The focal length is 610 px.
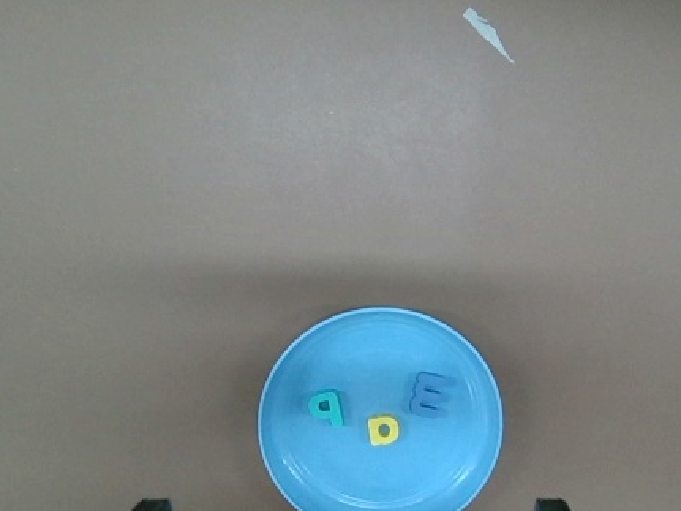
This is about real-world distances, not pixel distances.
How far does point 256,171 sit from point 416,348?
0.192 metres

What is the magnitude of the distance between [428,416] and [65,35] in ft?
1.359

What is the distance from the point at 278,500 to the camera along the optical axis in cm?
52.3

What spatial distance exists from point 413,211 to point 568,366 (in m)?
0.186

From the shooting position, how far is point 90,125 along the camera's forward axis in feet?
1.632

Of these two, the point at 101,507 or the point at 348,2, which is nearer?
the point at 348,2

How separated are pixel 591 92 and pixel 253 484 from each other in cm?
42.9

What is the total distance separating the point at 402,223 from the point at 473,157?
0.078 metres

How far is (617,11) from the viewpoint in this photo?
47.2cm

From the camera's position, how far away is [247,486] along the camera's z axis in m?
0.522

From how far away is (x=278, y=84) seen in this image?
0.489 metres

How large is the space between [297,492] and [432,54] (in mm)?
368

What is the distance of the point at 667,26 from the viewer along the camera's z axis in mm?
472

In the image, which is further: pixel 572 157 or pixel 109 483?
pixel 109 483

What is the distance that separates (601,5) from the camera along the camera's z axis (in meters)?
0.472

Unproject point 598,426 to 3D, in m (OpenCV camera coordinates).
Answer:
(0.223, 0.148, 0.506)

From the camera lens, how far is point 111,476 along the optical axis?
20.69 inches

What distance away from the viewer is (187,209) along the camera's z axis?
501 mm

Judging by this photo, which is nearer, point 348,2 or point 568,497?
point 348,2

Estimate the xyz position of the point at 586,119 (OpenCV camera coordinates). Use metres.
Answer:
(0.199, -0.110, 0.482)

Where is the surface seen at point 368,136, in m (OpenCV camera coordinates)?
(0.023, -0.094, 0.490)
